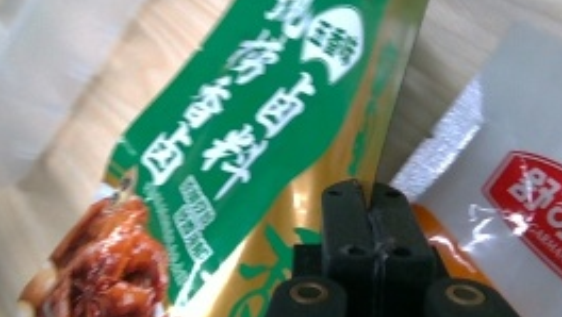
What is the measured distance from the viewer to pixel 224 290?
143mm

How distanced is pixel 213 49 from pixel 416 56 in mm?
91

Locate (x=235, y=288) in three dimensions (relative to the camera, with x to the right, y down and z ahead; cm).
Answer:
(-1.4, 4.0, 14.0)

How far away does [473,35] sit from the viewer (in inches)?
6.04

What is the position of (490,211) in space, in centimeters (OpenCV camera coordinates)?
(5.6, 1.4, 11.9)

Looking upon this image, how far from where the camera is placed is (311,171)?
0.13 m

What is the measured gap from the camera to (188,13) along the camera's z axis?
228 mm

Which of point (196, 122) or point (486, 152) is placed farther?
point (196, 122)

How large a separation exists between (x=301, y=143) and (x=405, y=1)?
0.05m

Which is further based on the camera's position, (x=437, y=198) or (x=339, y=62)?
(x=339, y=62)

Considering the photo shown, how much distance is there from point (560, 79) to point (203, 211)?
0.12m

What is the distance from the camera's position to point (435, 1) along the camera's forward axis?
16.4 cm

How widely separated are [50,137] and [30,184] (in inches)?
1.20

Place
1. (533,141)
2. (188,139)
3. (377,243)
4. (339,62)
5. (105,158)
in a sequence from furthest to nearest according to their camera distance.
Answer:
(105,158) > (188,139) > (339,62) > (533,141) > (377,243)

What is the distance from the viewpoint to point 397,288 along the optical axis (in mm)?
75

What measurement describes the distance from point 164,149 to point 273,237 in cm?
8.5

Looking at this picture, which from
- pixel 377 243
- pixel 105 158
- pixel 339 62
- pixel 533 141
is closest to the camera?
pixel 377 243

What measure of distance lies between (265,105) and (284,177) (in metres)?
0.04

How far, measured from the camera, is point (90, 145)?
9.53 inches

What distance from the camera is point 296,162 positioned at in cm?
13.7

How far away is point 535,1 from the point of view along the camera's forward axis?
146mm

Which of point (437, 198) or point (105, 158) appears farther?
point (105, 158)

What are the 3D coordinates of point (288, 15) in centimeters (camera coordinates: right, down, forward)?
(0.3, -5.6, 18.4)
